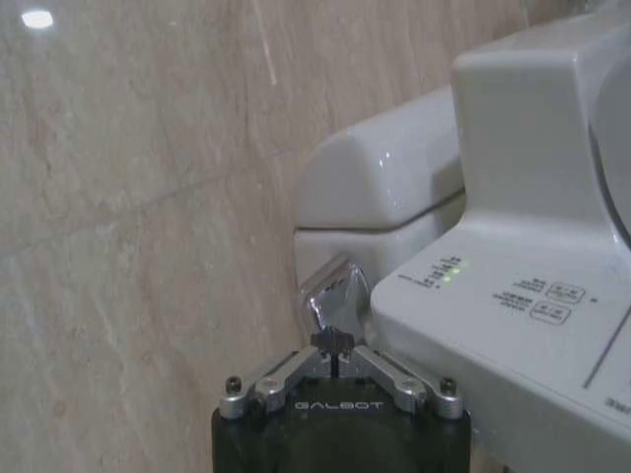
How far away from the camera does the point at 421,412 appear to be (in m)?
0.12

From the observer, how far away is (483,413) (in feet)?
0.42

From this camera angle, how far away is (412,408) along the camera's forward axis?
11.6 centimetres

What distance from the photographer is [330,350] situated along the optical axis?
0.545 feet

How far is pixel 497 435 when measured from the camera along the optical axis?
124 mm

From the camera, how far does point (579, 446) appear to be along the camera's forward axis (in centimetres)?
10.1

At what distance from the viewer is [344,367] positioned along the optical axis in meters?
0.16
